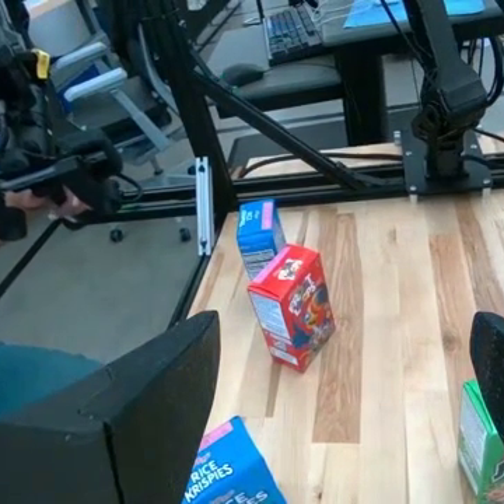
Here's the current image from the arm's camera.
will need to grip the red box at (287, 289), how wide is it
About 80 millimeters

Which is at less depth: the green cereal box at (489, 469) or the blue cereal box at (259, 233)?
The green cereal box

